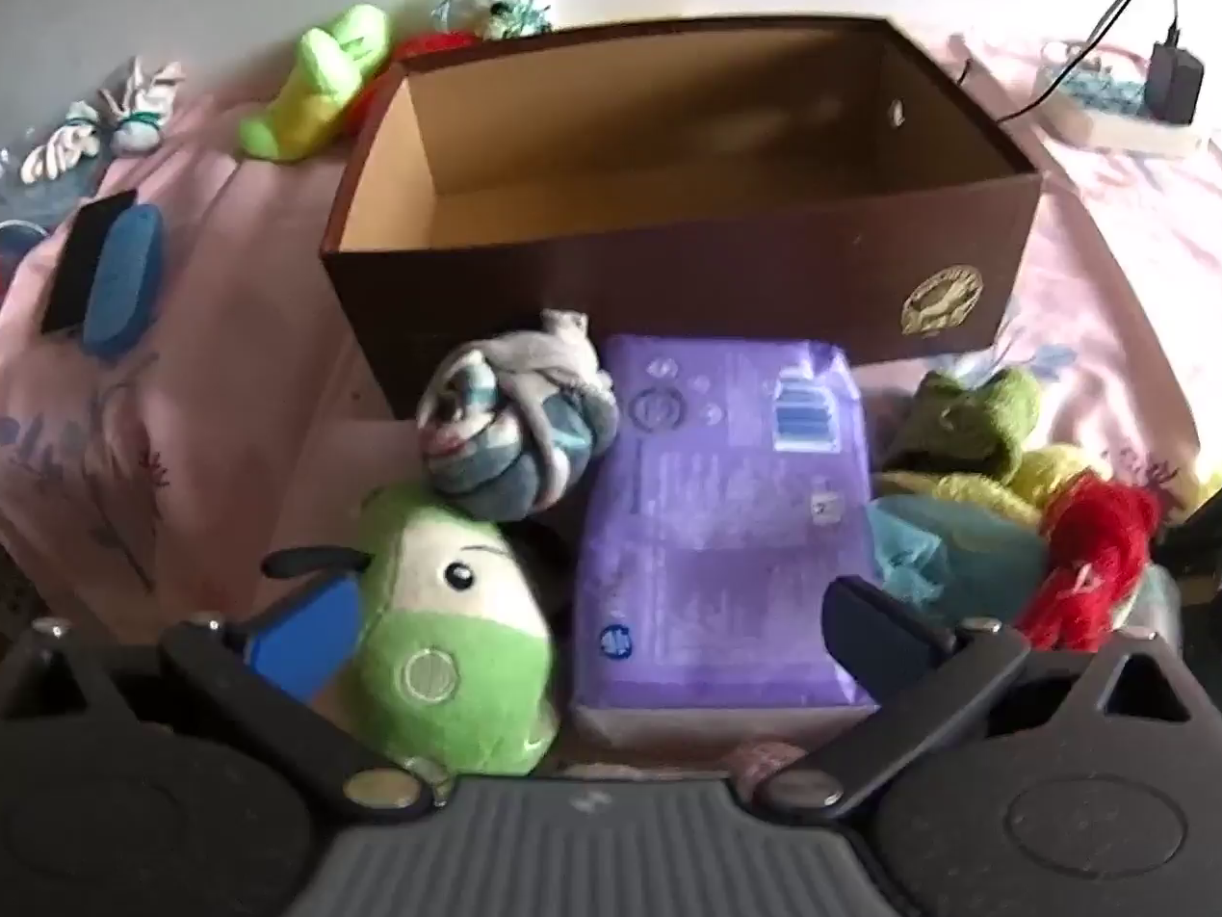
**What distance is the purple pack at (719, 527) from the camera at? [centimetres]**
About 23.7 centimetres

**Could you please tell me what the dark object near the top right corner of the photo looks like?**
It looks like a black power adapter with a cable.

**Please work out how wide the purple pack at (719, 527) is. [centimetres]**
About 9.7 centimetres

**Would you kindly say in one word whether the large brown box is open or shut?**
Open

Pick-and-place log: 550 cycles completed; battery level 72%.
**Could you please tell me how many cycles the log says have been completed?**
The log says that 550 cycles have been completed.

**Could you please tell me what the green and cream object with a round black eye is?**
It is a soft plush toy.

